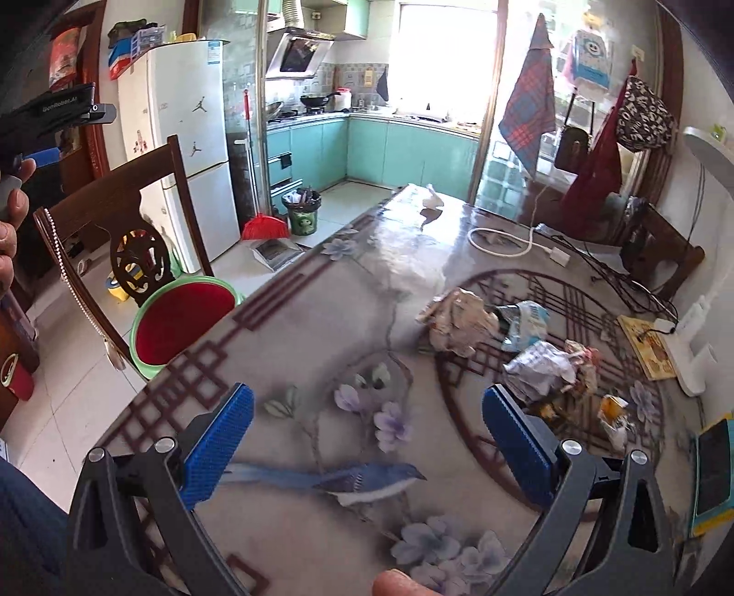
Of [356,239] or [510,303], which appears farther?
[356,239]

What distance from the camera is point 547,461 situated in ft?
0.195

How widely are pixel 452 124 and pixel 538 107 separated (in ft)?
6.195

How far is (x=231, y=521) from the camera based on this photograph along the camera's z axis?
0.554 feet

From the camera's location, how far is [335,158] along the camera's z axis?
8.193 feet

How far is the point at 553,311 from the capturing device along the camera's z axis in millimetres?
389

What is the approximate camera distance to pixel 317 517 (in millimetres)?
185

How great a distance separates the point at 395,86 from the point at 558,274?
118.24 inches

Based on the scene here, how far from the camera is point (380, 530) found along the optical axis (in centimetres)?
17.9

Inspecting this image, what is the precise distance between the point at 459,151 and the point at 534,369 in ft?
8.195

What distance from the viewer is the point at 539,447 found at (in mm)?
65

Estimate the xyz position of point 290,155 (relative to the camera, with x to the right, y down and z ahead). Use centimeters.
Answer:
(-61.8, -122.4, 194.2)

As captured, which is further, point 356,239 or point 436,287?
point 356,239

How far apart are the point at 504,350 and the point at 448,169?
2468 millimetres

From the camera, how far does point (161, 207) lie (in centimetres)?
126.3

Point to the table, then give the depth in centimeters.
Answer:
[320, 330], 33.3 centimeters

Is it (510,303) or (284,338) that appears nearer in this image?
(284,338)

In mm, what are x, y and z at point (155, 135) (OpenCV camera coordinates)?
(-1085, -885, 919)
